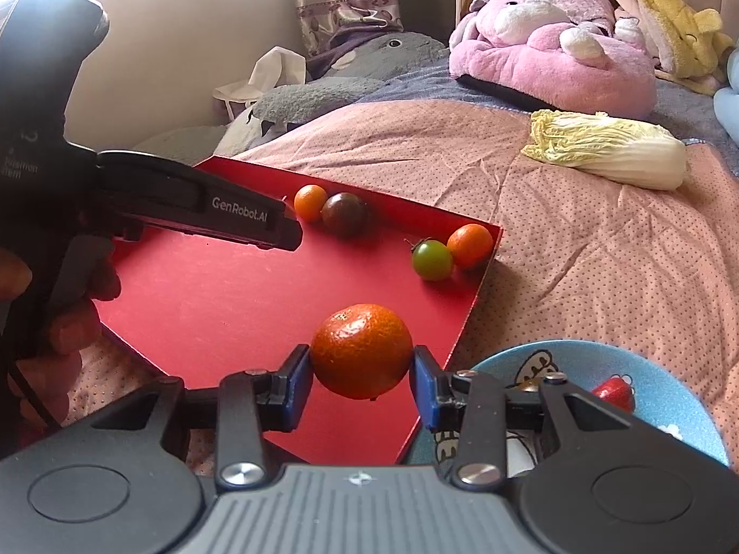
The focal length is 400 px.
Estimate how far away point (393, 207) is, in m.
0.361
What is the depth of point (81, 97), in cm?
90.9
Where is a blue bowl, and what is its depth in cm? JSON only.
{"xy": [667, 405], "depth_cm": 19.2}
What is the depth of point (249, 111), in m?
1.006
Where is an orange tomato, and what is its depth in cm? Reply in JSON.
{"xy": [310, 199], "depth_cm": 36.8}
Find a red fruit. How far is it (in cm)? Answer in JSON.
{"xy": [614, 390], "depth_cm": 19.7}
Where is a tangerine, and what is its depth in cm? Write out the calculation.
Location: (361, 351)
Edge pixels: (341, 310), (382, 393)
Span in the image = √((382 - 341)² + (393 - 310)²) = 93 px
Actual span ≈ 3.0 cm
Distance from the camera = focal length × actual span / span in the image = 400 × 3.0 / 93 = 12.9 cm
